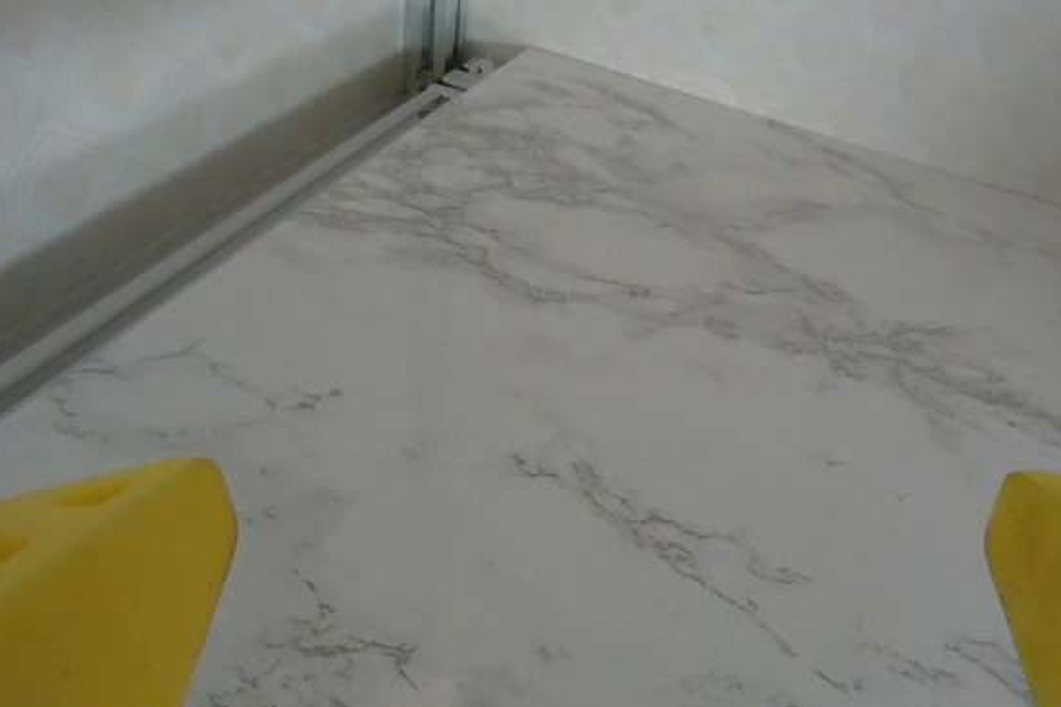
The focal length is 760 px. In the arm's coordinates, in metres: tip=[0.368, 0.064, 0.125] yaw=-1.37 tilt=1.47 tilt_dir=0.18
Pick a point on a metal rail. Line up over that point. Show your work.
Metal rail: pixel (222, 237)
Where the gripper would land: below the picture
Offset right in the picture ≈ -0.152 m
Offset up in the picture ≈ 0.210 m
Picture right, in the arm's axes = (cos(yaw), sin(yaw)) = (cos(-1.37), sin(-1.37)) = (0.199, -0.980)
Picture up, in the arm's axes = (-sin(yaw), cos(yaw)) = (0.980, 0.199)
Move = offset right × picture right + offset up × picture up = -0.152 × (0.199, -0.980) + 0.210 × (0.980, 0.199) = (0.176, 0.191) m
Target = tip + move = (0.368, 0.064) + (0.176, 0.191) = (0.544, 0.255) m
Distance to move = √(0.176² + 0.191²) = 0.260 m
Lined up before moving (within 0.02 m)? 0.260 ≥ 0.02, so no
